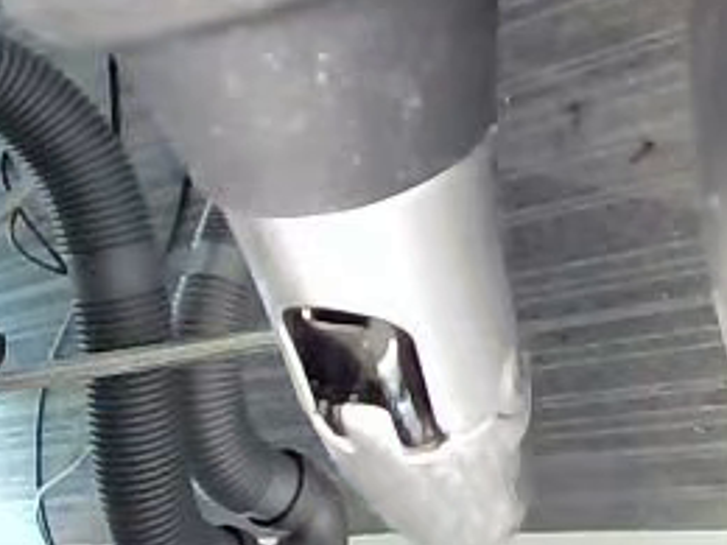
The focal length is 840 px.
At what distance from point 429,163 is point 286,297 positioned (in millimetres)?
12

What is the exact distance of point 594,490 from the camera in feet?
2.643

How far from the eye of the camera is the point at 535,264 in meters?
0.732

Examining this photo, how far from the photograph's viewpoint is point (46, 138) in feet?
1.553

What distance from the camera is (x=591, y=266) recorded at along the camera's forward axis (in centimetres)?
71.0

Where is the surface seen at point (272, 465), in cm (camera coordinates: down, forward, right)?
(13.1, 61.0, -6.0)

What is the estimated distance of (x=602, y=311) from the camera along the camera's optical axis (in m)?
0.723

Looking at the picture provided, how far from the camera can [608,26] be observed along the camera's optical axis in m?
0.617

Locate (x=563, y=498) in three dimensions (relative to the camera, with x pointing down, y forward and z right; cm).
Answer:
(21.4, 82.4, 19.3)

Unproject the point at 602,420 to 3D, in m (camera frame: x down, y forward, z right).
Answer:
(0.132, 0.769, 0.218)

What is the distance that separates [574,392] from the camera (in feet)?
2.522

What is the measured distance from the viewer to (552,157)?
2.240 ft

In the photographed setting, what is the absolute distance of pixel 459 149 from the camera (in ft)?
0.145
